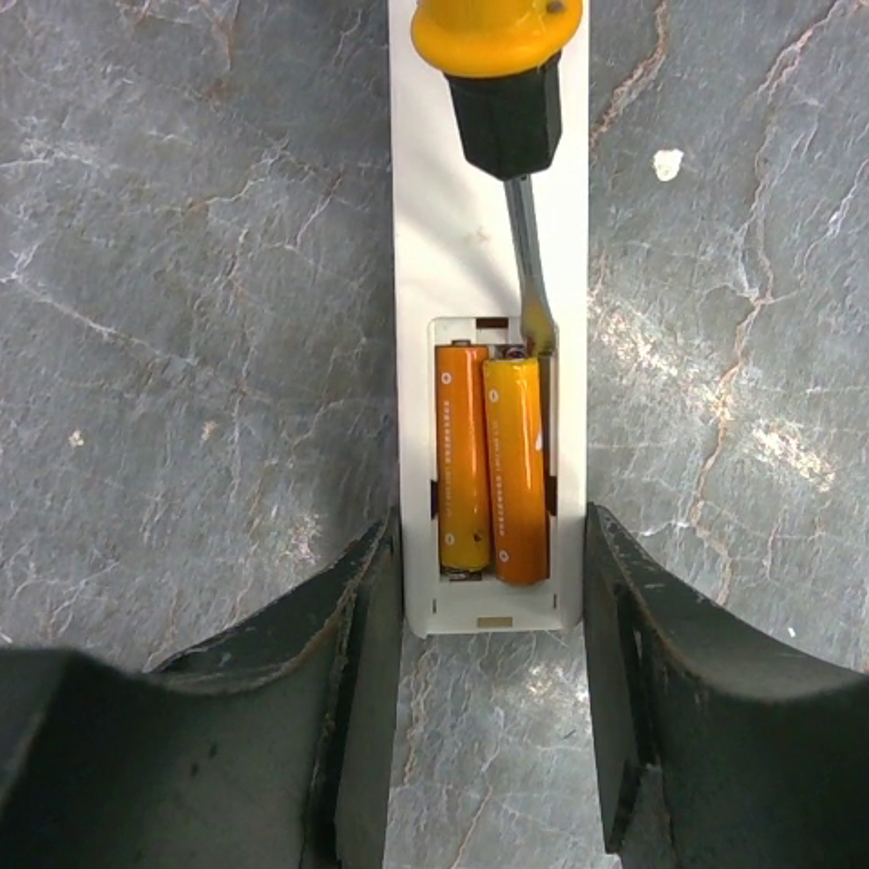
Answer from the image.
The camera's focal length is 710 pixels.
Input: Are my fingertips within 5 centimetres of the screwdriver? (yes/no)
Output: no
